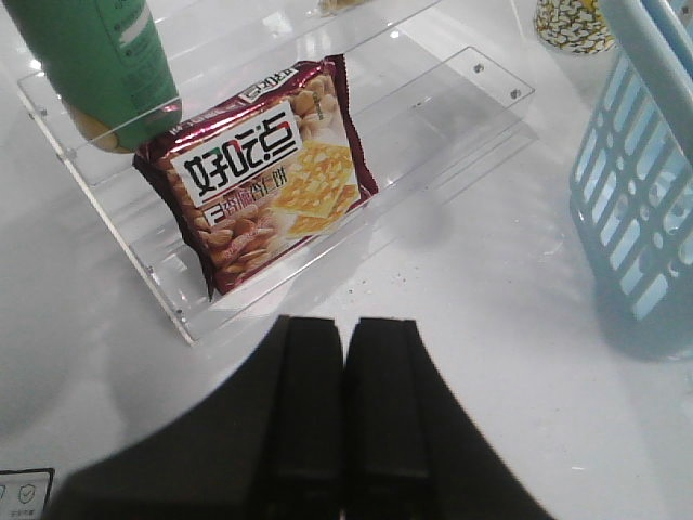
distance the spot at (223, 459) and the spot at (259, 241)
Use inches. Just the number.
11.6
What depth does the camera see the spot at (459, 222) at, in inches? Just the number.
16.5
Which is nearer in depth, the spot at (223, 459) or the spot at (259, 241)?
spot at (223, 459)
What depth does the camera see the spot at (195, 205) at, in inches? Just the number.
12.5
Judging from the image, how far is the spot at (164, 89) from the spot at (195, 205), in inches? Just the number.
2.8
